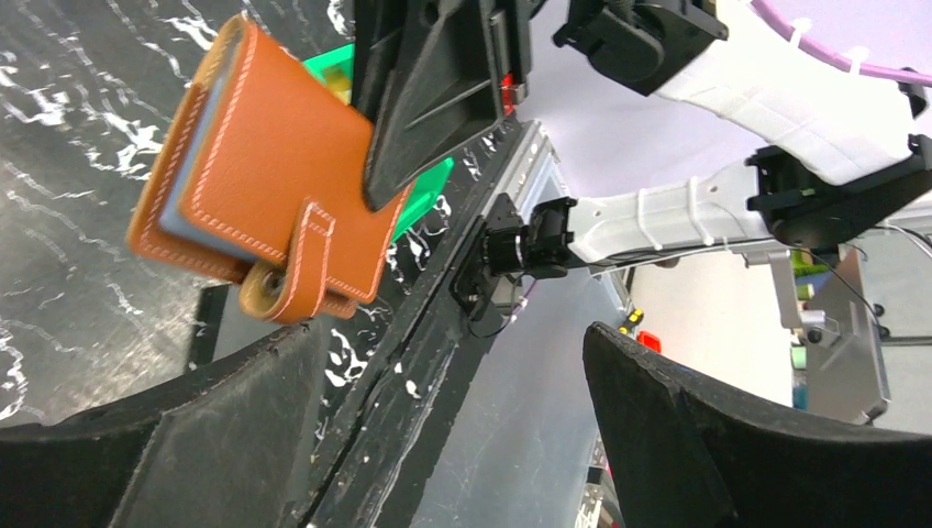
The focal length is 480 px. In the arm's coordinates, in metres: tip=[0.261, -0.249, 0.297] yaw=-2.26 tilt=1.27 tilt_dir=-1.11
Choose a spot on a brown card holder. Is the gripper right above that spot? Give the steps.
Brown card holder: pixel (269, 198)
Where the gripper would land: (124, 339)
Offset right in the picture: about -0.037 m (as if seen from straight overhead; perspective puts the point's pixel right of the landing spot)
Offset up in the picture: about 0.041 m
Picture right, in the arm's axes = (cos(yaw), sin(yaw)) = (cos(-2.26), sin(-2.26)) = (-0.636, -0.772)
Picture up, in the arm's axes = (-sin(yaw), cos(yaw)) = (0.772, -0.636)
Move = offset right * picture right + offset up * picture up = -0.037 * (-0.636, -0.772) + 0.041 * (0.772, -0.636) = (0.055, 0.002) m
Target = tip + move = (0.261, -0.249) + (0.055, 0.002) = (0.316, -0.247) m
Length of the move = sqrt(0.055^2 + 0.002^2) = 0.055 m
Lined up (within 0.02 m)? 0.055 >= 0.02, so no
